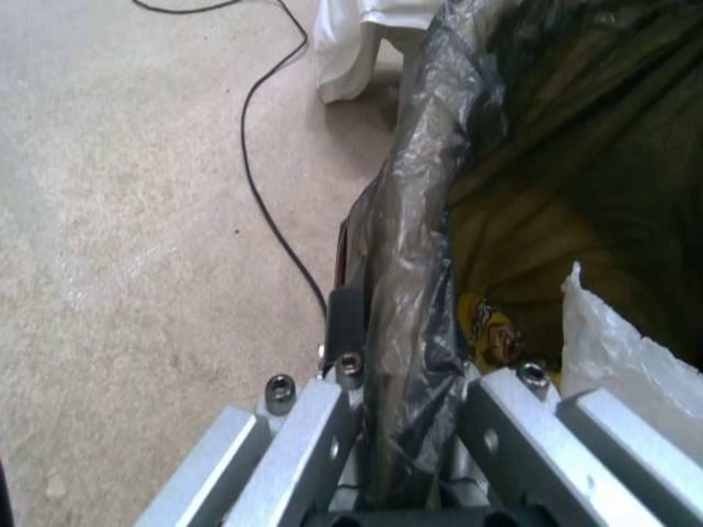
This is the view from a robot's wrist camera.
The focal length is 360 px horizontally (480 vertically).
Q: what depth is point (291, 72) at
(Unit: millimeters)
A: 757 millimeters, roughly.
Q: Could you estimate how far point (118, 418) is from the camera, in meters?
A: About 0.378 meters.
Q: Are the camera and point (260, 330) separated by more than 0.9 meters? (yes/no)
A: No.
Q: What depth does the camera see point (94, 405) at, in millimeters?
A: About 382 millimeters.
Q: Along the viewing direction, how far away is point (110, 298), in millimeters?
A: Its depth is about 449 millimeters.
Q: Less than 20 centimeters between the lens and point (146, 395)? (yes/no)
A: No.
